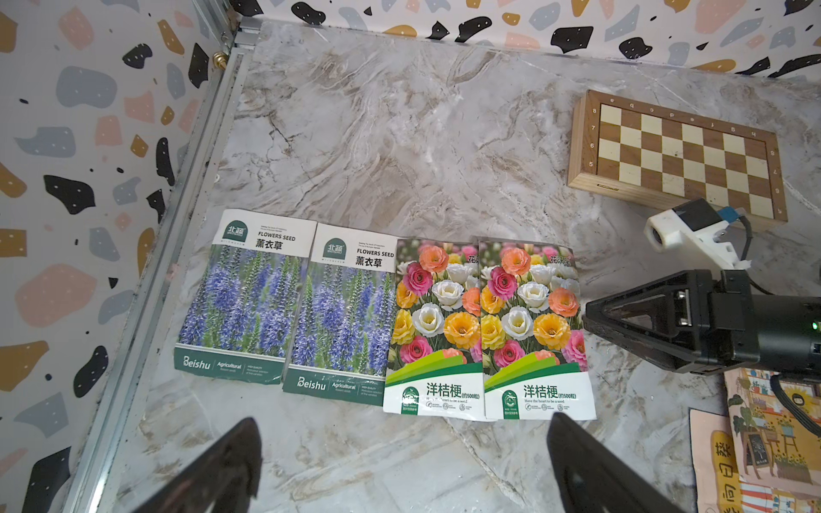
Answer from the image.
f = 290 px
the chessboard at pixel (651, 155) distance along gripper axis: 307 mm
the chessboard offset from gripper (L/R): right by 298 mm
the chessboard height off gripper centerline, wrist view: up by 44 mm
